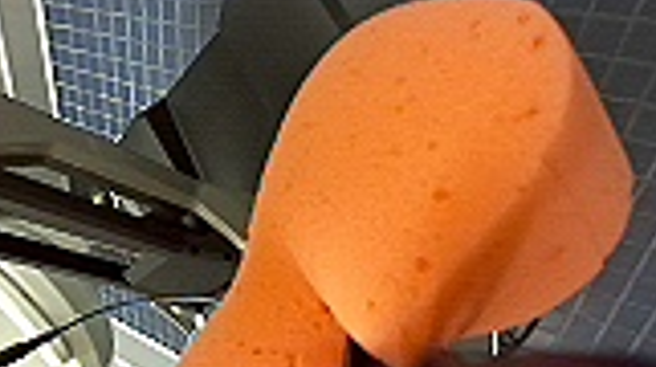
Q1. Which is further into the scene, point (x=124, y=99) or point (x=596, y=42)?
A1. point (x=124, y=99)

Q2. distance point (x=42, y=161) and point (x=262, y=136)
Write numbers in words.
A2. ten inches

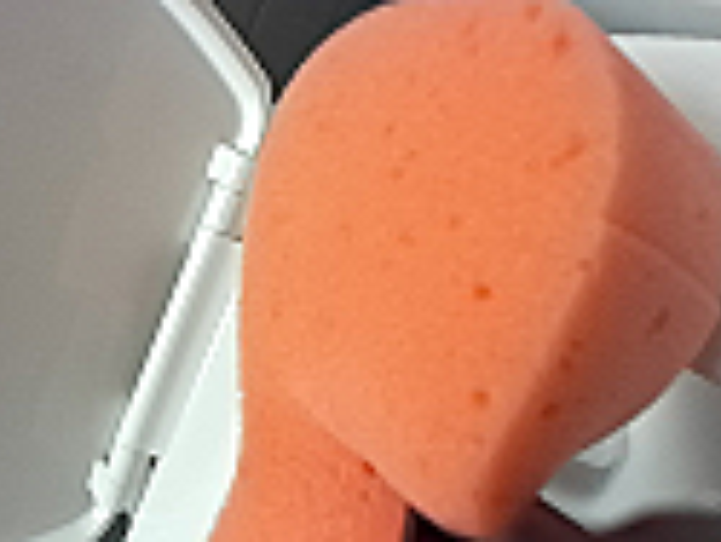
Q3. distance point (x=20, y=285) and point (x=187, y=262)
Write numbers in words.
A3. three inches

